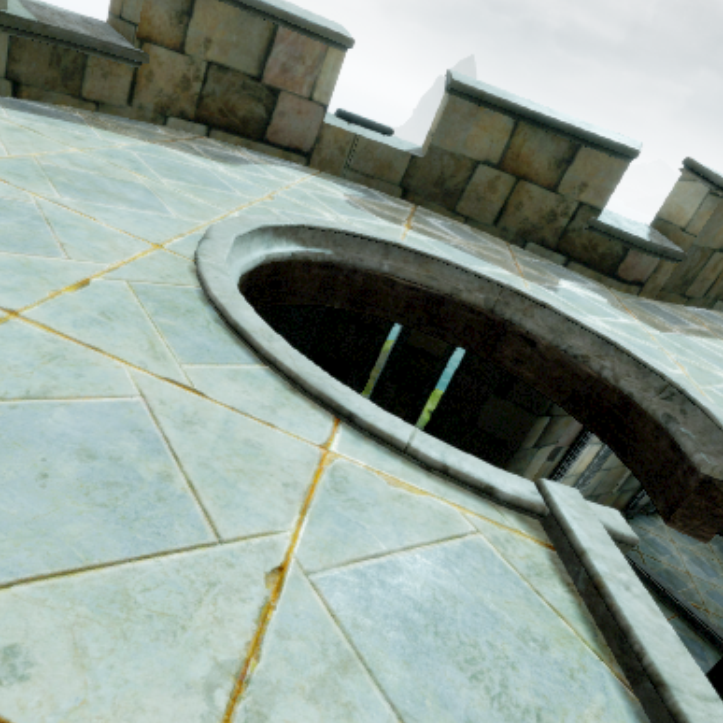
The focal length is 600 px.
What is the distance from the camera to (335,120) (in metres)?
7.50

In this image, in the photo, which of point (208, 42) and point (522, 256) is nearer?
point (208, 42)

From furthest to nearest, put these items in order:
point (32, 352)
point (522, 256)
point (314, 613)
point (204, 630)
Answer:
point (522, 256), point (32, 352), point (314, 613), point (204, 630)

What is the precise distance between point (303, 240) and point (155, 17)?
2.98 m

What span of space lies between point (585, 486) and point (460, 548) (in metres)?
9.21

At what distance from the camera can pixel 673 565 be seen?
11.7 metres

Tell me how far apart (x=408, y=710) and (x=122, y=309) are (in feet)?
6.02

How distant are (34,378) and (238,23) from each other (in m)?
5.73

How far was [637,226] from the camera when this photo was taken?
7.62 meters

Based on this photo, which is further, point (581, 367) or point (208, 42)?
point (208, 42)

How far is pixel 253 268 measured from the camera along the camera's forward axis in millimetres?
3987

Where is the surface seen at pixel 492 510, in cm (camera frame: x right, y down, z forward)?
(45, 53, 216)

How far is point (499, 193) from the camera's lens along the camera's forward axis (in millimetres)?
7689

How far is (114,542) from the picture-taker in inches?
53.4

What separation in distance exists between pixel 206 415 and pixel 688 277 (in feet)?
25.5

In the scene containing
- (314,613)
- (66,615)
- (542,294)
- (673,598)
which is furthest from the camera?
(673,598)

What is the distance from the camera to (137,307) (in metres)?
2.46

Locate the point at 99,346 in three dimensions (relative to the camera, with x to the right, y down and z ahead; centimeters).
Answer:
(-95, -5, 208)

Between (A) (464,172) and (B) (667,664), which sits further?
(A) (464,172)

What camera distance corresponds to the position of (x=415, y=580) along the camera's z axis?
1.68 metres

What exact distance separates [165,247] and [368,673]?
8.32 feet

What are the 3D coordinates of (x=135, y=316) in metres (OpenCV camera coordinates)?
(-0.94, -0.18, 2.38)

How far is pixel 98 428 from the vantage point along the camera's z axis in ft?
5.53
